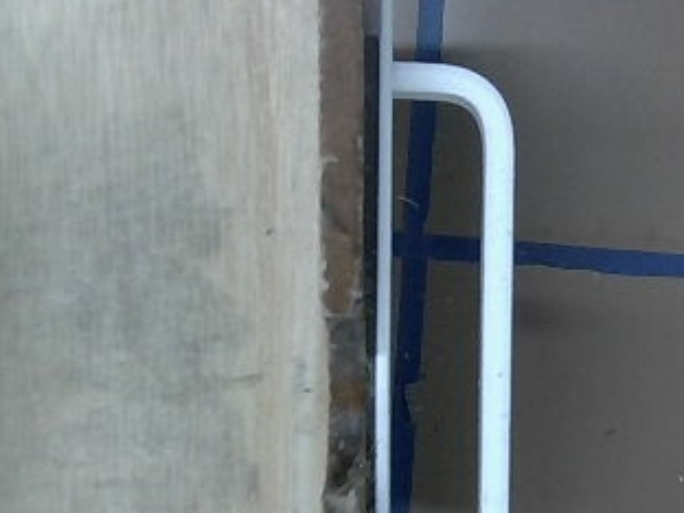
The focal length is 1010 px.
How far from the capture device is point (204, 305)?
29.5 cm

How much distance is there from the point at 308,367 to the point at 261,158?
7.8 cm

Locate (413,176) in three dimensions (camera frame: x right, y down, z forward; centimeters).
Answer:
(2.8, -3.1, 40.2)

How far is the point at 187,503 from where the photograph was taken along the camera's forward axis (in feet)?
0.965

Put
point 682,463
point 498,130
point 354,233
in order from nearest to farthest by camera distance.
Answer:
point 354,233 < point 498,130 < point 682,463

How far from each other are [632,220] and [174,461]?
197 millimetres

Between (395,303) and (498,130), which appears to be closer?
(498,130)

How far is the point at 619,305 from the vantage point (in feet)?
1.261

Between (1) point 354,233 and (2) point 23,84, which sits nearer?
(1) point 354,233

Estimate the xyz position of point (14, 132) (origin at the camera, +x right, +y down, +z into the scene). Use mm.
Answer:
(-90, -34, 303)

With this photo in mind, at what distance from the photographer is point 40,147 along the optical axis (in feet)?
0.992

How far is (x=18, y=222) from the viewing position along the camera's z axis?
11.93 inches

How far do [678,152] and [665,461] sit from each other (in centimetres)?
12.1

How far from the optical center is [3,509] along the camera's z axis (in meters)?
0.302

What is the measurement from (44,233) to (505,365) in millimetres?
137

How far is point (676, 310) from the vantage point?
0.380m

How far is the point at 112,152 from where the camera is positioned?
0.982 ft

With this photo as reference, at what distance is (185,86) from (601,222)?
17.2 centimetres

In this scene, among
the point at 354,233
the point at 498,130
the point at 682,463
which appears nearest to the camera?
the point at 354,233

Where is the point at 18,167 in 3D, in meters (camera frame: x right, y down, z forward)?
(-0.089, -0.024, 0.303)

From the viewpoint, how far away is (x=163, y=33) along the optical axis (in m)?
0.298

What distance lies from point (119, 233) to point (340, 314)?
0.096 m

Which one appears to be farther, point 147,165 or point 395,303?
point 395,303
